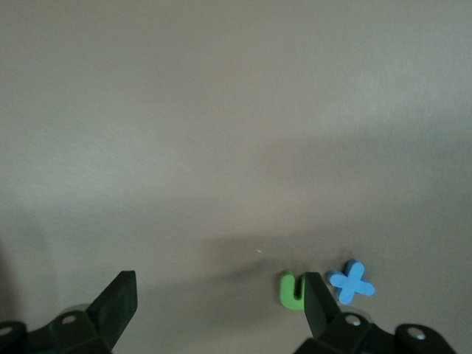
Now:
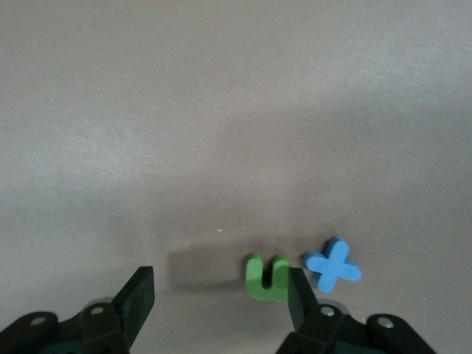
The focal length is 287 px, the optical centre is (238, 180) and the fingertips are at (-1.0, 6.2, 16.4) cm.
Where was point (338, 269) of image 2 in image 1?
[355, 285]
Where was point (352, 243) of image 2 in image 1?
[367, 265]
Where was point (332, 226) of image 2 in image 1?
[351, 249]
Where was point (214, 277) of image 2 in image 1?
[253, 289]
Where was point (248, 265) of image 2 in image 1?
[283, 280]
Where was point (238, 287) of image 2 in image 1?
[273, 297]
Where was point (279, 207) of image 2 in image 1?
[307, 233]
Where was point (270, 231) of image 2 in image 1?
[300, 253]
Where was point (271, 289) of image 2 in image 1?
[301, 300]
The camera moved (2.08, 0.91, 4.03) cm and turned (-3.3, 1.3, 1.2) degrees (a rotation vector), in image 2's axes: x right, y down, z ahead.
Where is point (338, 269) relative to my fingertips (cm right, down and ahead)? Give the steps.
Same point in image 1: (355, 285)
Lens distortion: small
Without the rotation = (355, 285) rotated by (3.3, -1.3, -1.2) degrees = (347, 263)
Parallax in x = 347 - 338 = 9 px, too small to triangulate
Depth ≈ 15.2 cm
Right of the camera = (x - centre x) * depth / focal length = (338 - 238) * 15.2 / 287 = 5.3 cm
Down from the camera = (y - centre y) * depth / focal length = (269 - 180) * 15.2 / 287 = 4.7 cm
From the fingertips = (right, down, depth) - fingertips = (5.3, 4.7, 15.2) - (-1.0, 6.2, 16.4) = (6.3, -1.5, -1.2) cm
Would closing now pinch that exact spot? no
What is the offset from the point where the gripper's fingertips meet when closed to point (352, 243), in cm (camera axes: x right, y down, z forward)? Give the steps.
Same point in image 1: (367, 265)
Lens distortion: small
Without the rotation = (367, 265) rotated by (3.3, -1.3, -1.2) degrees = (359, 244)
Parallax in x = 359 - 352 = 7 px, too small to triangulate
Depth ≈ 15.7 cm
Right of the camera = (x - centre x) * depth / focal length = (352 - 238) * 15.7 / 287 = 6.2 cm
Down from the camera = (y - centre y) * depth / focal length = (243 - 180) * 15.7 / 287 = 3.4 cm
From the fingertips = (right, down, depth) - fingertips = (6.2, 3.4, 15.7) - (-1.0, 6.2, 16.4) = (7.2, -2.8, -0.7) cm
Would closing now pinch that exact spot? no
